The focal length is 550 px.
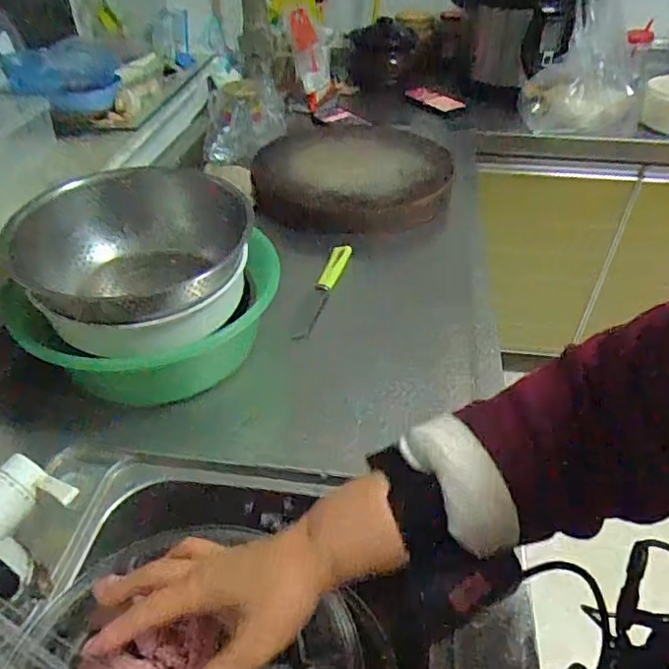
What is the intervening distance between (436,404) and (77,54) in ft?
2.133

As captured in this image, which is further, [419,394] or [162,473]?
[419,394]

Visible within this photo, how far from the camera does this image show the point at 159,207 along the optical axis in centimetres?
61.1

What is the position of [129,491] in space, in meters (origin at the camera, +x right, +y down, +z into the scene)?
(-0.196, 0.150, 0.525)

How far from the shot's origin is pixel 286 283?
69.8 cm

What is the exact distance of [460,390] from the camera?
596 mm

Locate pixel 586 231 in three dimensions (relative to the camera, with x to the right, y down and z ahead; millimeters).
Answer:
(601, -245, 1309)

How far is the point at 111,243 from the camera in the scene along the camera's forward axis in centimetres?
60.4

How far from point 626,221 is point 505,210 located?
0.266 meters

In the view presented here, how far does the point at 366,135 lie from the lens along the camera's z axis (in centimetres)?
101.4

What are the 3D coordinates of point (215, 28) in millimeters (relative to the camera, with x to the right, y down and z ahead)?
(-252, -650, 1166)

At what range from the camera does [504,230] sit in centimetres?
128.8

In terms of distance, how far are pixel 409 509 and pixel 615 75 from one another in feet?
3.337

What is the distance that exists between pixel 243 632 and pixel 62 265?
1.457 feet

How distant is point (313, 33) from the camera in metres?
1.287

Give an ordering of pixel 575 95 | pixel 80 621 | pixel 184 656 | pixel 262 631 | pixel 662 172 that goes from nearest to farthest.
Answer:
pixel 262 631, pixel 184 656, pixel 80 621, pixel 575 95, pixel 662 172

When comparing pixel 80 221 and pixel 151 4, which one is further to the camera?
pixel 151 4

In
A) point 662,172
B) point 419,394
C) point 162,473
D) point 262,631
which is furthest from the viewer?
point 662,172

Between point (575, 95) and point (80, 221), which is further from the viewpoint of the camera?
point (575, 95)

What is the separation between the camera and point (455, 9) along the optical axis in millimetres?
1142

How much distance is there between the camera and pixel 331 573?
0.318 metres

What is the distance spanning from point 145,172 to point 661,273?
1.179 metres

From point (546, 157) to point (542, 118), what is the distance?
8.9 cm
